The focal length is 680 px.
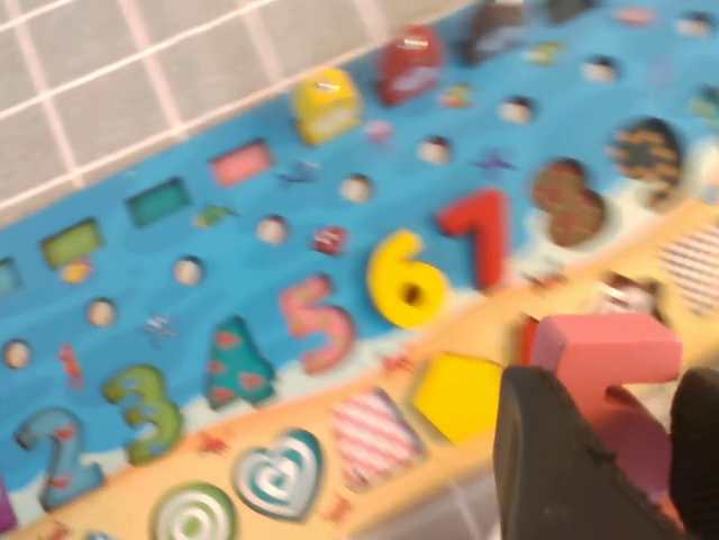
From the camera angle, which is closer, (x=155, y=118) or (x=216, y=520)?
(x=216, y=520)

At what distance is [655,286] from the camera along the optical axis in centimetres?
28.6

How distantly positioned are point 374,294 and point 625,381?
0.548 feet

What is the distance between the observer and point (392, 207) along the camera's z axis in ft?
0.97

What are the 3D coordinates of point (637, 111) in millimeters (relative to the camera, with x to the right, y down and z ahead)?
(120, -72, 300)

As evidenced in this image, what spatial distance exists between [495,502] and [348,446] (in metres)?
0.06

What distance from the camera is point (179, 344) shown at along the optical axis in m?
0.29

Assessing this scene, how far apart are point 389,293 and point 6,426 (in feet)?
0.55

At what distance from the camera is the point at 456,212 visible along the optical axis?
287mm

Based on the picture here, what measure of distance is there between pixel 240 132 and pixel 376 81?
2.55 inches

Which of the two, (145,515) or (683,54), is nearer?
(145,515)

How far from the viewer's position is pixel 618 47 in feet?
1.00

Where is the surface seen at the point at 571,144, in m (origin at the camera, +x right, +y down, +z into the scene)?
(0.091, -0.058, 0.298)

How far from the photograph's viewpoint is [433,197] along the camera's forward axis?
0.29 meters

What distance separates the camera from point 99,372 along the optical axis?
0.944 feet

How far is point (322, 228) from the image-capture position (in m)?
0.29

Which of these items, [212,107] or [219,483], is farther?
[212,107]

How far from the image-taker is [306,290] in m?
0.29

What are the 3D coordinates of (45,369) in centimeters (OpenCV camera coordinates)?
(-13.3, 3.9, 28.9)

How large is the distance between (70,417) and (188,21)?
0.610ft

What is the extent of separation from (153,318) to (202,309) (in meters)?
0.02
